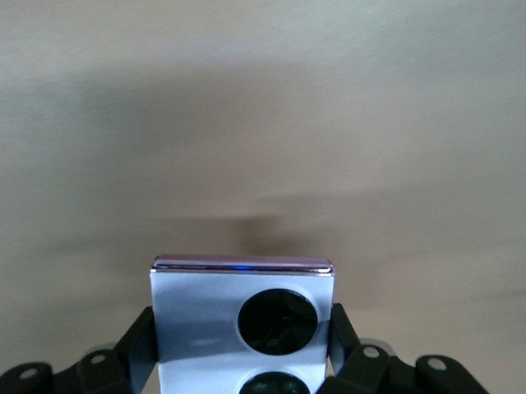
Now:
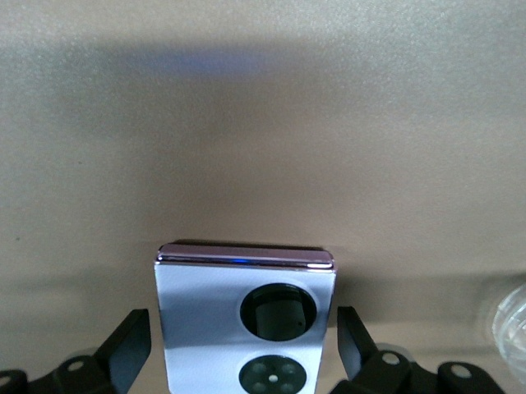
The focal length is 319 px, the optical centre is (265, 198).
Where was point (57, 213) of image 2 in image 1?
[330, 206]
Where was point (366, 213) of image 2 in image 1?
out of view
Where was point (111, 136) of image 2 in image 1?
[379, 150]
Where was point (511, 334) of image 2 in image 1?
out of view
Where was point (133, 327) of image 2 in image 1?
on the gripper
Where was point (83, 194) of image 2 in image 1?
[351, 191]
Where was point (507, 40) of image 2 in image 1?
out of view
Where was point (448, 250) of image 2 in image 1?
out of view
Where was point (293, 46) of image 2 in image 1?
[506, 82]
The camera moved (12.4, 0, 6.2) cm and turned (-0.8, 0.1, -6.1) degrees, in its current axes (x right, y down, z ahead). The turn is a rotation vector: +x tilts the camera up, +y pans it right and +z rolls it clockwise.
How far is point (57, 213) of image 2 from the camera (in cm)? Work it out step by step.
Same point in image 1: (330, 206)
Lens distortion: small
Without the rotation = (330, 206) rotated by (0.8, -0.1, 6.1) degrees = (328, 208)
Disparity in x = 328 - 57 = 271 px
Pixels from centre = 328 - 265 = 63 px
Depth = (focal length * move right - pixels from centre * move ahead) / disparity = (319 * 12.4 - 63 * 6.2) / 271 = (3955.6 - 390.6) / 271 = 3565 / 271 = 13.2 cm
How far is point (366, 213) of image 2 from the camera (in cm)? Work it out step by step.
Same point in image 1: out of view, so can't triangulate
Depth by eye ~ 12.7 cm
